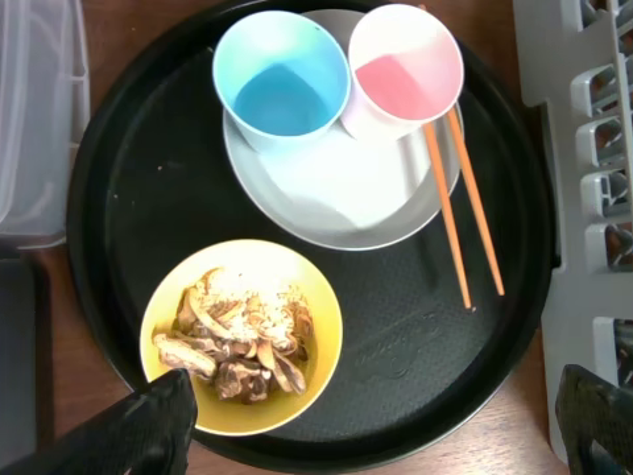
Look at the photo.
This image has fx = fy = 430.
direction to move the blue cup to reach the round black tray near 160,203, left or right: left
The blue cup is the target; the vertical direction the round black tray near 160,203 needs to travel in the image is up.
